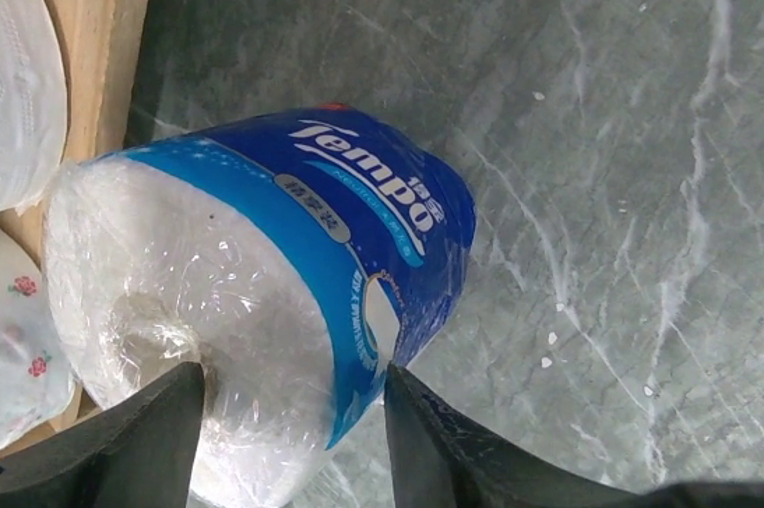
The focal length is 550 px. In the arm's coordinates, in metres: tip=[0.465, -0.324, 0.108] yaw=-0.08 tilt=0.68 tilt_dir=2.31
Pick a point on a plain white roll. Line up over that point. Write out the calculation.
Plain white roll: pixel (164, 278)
Where the gripper would land: (320, 378)
Gap right in the image ≈ -0.031 m
Gap up in the image ≈ 0.032 m
Image right, in the arm's axes = (cos(yaw), sin(yaw)) = (cos(-0.08), sin(-0.08)) = (0.997, -0.080)
Image up, in the arm's axes = (-sin(yaw), cos(yaw)) = (0.080, 0.997)
Move = gap right × image right + gap up × image up = -0.031 × (0.997, -0.080) + 0.032 × (0.080, 0.997) = (-0.028, 0.034) m
Target = tip + move = (0.465, -0.324) + (-0.028, 0.034) = (0.437, -0.290) m
Distance to move = √((-0.028)² + 0.034²) = 0.044 m
Already lined up (within 0.02 m)? 0.044 ≥ 0.02, so no
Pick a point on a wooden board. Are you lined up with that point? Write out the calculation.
Wooden board: pixel (98, 6)
Where the gripper would land: (320, 378)
Gap right in the image ≈ -0.094 m
Gap up in the image ≈ 0.097 m
Image right, in the arm's axes = (cos(yaw), sin(yaw)) = (cos(-0.08), sin(-0.08)) = (0.997, -0.080)
Image up, in the arm's axes = (-sin(yaw), cos(yaw)) = (0.080, 0.997)
Move = gap right × image right + gap up × image up = -0.094 × (0.997, -0.080) + 0.097 × (0.080, 0.997) = (-0.086, 0.104) m
Target = tip + move = (0.465, -0.324) + (-0.086, 0.104) = (0.379, -0.220) m
Distance to move = √((-0.086)² + 0.104²) = 0.135 m
Lined up (within 0.02 m)? 0.135 ≥ 0.02, so no
